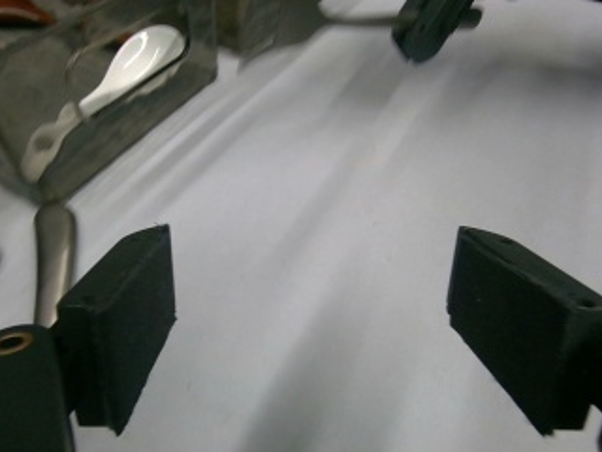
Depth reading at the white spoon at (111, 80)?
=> Looks like 0.190 m.
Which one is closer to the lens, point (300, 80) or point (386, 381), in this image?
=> Going with point (386, 381).
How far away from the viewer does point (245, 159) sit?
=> I'd say 0.228 m.
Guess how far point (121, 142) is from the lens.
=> Looks like 0.213 m.
